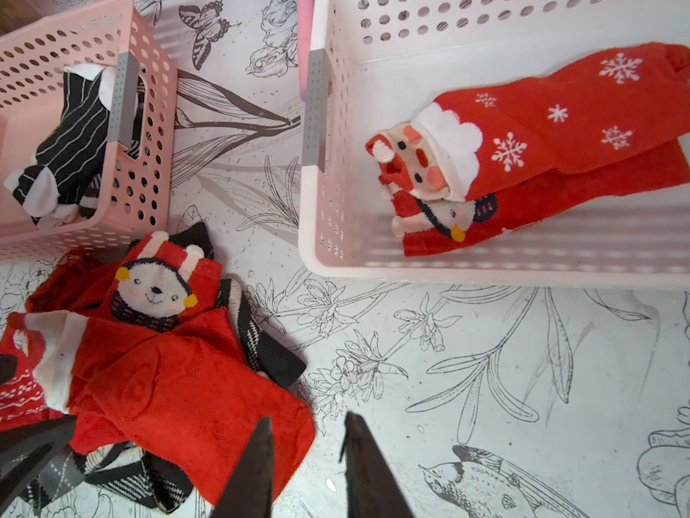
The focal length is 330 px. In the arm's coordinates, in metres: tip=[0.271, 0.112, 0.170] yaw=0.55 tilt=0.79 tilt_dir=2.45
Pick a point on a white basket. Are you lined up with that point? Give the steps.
White basket: at (314, 190)
Spot straight below the gripper: (374, 382)
Offset right in the picture ~ -0.022 m
Offset up in the picture ~ 0.109 m
Picture right, in the arm's axes = (cos(yaw), sin(yaw)) = (cos(0.55), sin(0.55)) = (0.853, 0.523)
Picture up, in the arm's axes = (-sin(yaw), cos(yaw)) = (-0.523, 0.853)
Move = offset right * picture right + offset up * picture up = -0.022 * (0.853, 0.523) + 0.109 * (-0.523, 0.853) = (-0.076, 0.081) m
Goal = tip + move = (0.271, 0.112) + (-0.076, 0.081) = (0.195, 0.193) m
Distance to move = sqrt((-0.076)**2 + 0.081**2) = 0.111 m
Lined up (within 0.02 m)? 0.111 >= 0.02, so no
